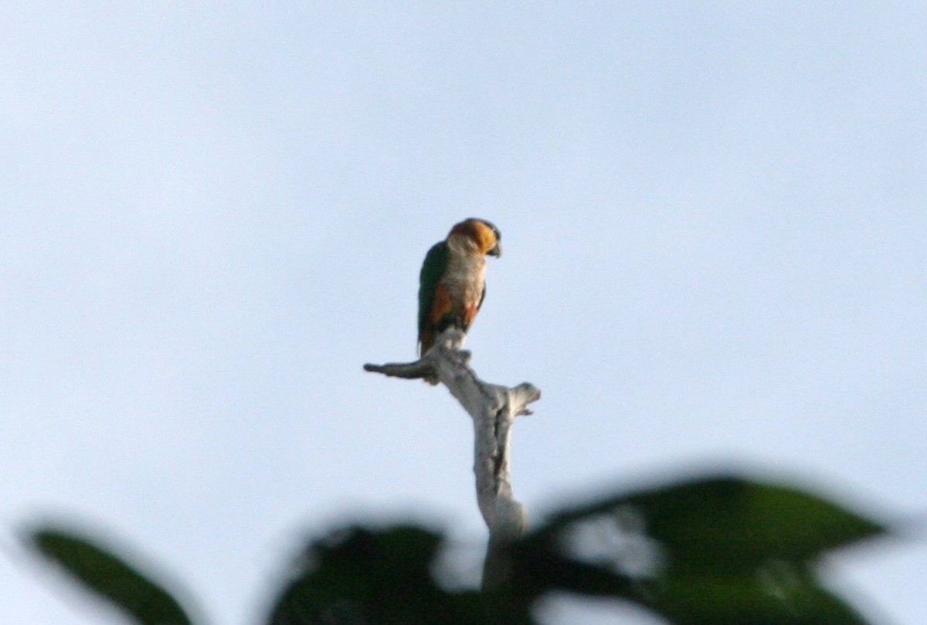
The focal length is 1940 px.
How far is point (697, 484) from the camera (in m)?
1.016
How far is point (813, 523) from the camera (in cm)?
101.5
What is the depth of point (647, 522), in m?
1.016
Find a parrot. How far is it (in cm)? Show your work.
Pixel: (454, 279)
Edge pixels: (420, 355), (482, 219)
Size in pixels = sqrt((482 - 420)**2 + (355 - 219)**2) = 149 px
Physical size ~ 22.8 cm
Depth = focal length * physical size / size in pixels = 1940 * 22.8 / 149 = 296.9 cm
